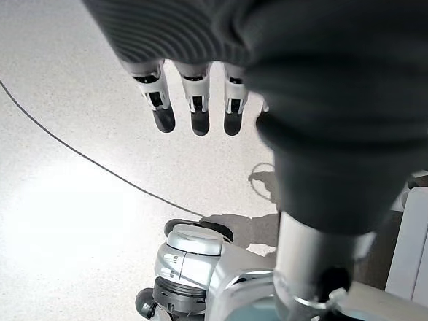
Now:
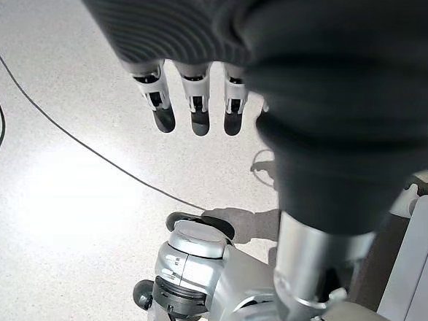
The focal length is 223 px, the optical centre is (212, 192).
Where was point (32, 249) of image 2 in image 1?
[29, 264]
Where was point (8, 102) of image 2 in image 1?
[3, 120]
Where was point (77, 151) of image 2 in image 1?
[73, 164]
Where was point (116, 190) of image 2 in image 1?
[113, 200]
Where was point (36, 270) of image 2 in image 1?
[33, 286]
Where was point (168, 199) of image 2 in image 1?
[165, 206]
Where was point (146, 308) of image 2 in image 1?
[149, 317]
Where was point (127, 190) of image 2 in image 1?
[124, 199]
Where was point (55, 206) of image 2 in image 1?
[51, 219]
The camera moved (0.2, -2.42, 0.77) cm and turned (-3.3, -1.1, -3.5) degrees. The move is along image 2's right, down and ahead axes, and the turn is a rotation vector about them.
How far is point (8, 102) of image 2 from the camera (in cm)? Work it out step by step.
In image 1: (3, 120)
Lens distortion: too large to triangulate
Depth by eye ≈ 57.9 cm
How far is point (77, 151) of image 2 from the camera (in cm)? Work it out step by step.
In image 1: (73, 164)
Lens distortion: small
Corrected for the turn = (73, 164) rotated by (3.3, 1.1, 3.5) degrees = (80, 143)
Parallax in y = 143 − 151 = -8 px, too small to triangulate
Depth by eye ≈ 59.7 cm
